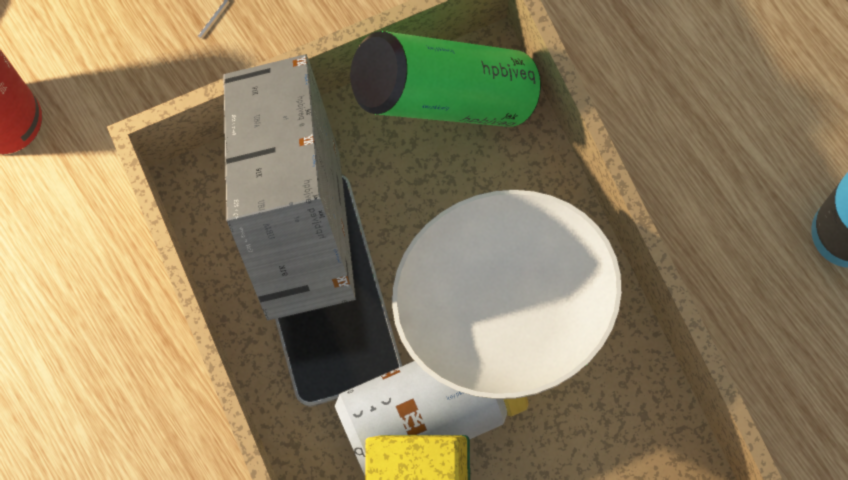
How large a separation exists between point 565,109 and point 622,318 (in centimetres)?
14.8

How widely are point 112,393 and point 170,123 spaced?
18.8 cm

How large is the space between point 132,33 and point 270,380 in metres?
0.28

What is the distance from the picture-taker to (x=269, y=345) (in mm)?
1067

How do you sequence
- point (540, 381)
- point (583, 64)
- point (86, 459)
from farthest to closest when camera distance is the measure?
1. point (583, 64)
2. point (86, 459)
3. point (540, 381)

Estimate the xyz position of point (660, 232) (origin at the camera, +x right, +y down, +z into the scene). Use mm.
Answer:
(164, -5, 1086)

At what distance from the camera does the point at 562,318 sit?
39.46 inches

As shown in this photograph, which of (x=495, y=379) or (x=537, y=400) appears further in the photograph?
(x=537, y=400)

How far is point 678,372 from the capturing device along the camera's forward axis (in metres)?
1.06

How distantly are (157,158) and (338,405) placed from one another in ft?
0.74

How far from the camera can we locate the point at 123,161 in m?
1.03

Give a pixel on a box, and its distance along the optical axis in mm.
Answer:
(285, 188), 939 mm

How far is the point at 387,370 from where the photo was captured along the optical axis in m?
1.05

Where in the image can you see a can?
(444, 80)

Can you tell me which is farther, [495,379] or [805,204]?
[805,204]

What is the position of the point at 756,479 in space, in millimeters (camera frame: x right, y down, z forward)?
(209, 151, 983)

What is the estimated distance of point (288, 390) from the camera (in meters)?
1.06

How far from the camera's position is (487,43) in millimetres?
1124

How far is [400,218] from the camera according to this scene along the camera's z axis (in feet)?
3.58
